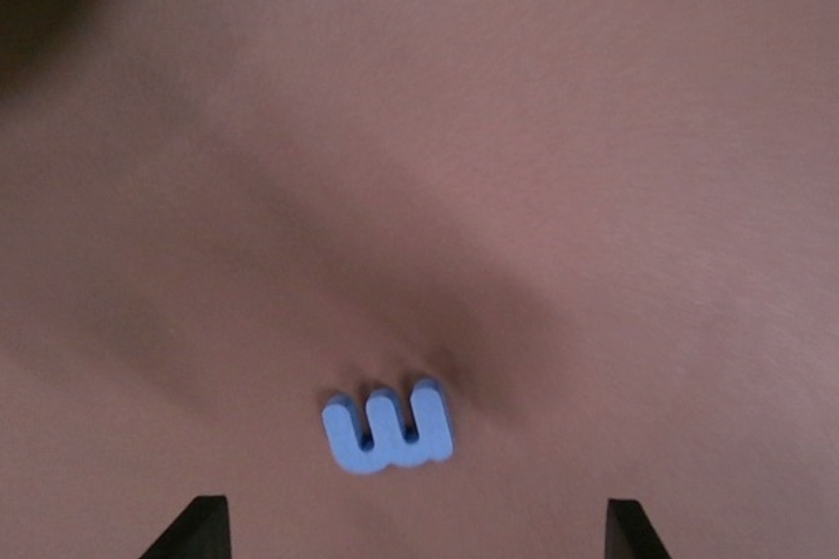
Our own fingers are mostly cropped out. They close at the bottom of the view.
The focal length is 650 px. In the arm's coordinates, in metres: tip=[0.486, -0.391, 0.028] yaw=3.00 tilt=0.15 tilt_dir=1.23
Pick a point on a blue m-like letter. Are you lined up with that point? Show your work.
Blue m-like letter: pixel (395, 443)
Going straight down, the gripper lands at: (428, 462)
Error right in the image ≈ -0.009 m
Error up in the image ≈ 0.010 m
Image right, in the arm's axes = (cos(yaw), sin(yaw)) = (cos(3.00), sin(3.00)) = (-0.990, 0.141)
Image up, in the arm's axes = (-sin(yaw), cos(yaw)) = (-0.141, -0.990)
Move = error right * image right + error up * image up = -0.009 * (-0.990, 0.141) + 0.010 * (-0.141, -0.990) = (0.007, -0.011) m
Target = tip + move = (0.486, -0.391) + (0.007, -0.011) = (0.493, -0.402) m
Distance to move = sqrt(0.007^2 + (-0.011)^2) = 0.013 m
Lined up (within 0.02 m)? 0.013 < 0.02, so yes
